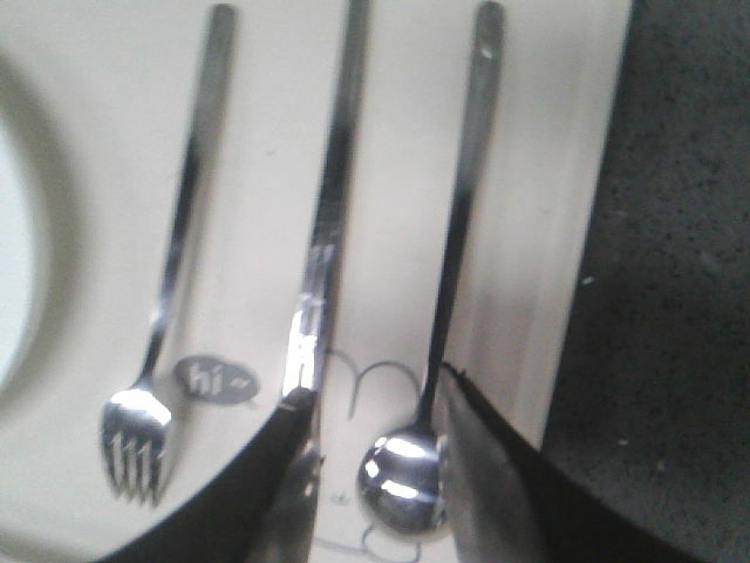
Relative to the gripper, where exactly is the white plate seen at x=108, y=67: left/right, above/below, ahead/behind? No need to be exact.
Left by 10 cm / up by 6 cm / forward by 12 cm
From the wrist camera view, how far is the silver fork seen at x=136, y=416 from the fingertips? No need to be exact.
12 cm
distance from camera to the spoon seen at x=396, y=477? No need to be exact.
20 cm
